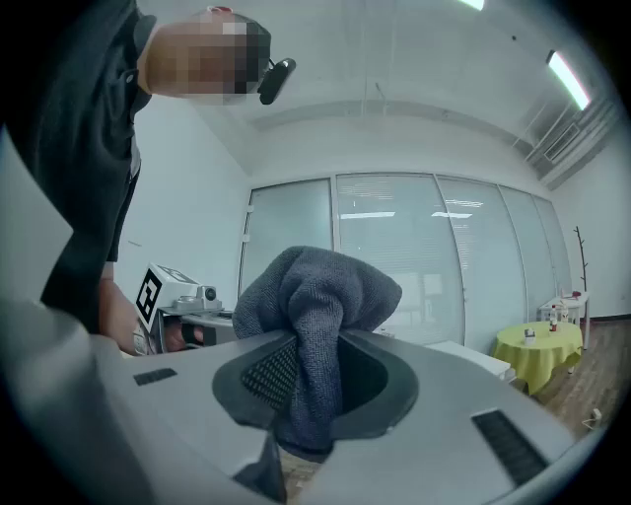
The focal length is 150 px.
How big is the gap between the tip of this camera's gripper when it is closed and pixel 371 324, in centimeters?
5.1

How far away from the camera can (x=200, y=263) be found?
36.79 inches

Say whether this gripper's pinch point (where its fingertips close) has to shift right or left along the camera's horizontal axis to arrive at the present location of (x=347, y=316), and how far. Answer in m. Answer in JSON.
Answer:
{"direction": "right", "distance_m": 0.029}

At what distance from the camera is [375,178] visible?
133.0 centimetres

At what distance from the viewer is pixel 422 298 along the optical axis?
999mm

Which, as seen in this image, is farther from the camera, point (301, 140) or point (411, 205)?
point (301, 140)

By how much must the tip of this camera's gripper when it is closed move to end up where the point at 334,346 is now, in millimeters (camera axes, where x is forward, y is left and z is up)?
(-19, -19, -9)

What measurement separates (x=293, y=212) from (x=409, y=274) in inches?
45.28

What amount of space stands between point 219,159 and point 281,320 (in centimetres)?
157.5

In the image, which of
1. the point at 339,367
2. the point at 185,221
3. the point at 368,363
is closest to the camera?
the point at 368,363

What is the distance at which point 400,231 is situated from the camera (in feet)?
3.807

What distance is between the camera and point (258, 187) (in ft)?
5.009

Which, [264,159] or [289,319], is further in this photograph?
[264,159]

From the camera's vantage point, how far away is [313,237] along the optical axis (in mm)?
1278

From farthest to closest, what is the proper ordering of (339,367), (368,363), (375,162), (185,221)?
(375,162) > (185,221) > (339,367) > (368,363)

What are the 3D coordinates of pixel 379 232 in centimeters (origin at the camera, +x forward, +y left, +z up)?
(119.4, -52.9, 16.6)

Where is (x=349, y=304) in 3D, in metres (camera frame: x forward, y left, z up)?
(0.096, -0.022, -0.035)

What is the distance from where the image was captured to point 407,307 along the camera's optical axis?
100.7 centimetres

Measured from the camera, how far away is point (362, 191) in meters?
1.316

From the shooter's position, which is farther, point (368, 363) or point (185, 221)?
point (185, 221)

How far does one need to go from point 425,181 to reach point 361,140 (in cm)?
86.3

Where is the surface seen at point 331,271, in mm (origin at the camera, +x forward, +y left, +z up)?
(98, -10, -13)

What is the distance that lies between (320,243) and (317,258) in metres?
1.153

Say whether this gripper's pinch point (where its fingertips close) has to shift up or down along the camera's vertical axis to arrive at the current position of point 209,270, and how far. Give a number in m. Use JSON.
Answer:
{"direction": "down", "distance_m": 0.093}

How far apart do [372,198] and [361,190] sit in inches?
5.17

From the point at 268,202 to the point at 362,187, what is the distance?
3.111 ft

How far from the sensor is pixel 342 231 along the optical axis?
4.112ft
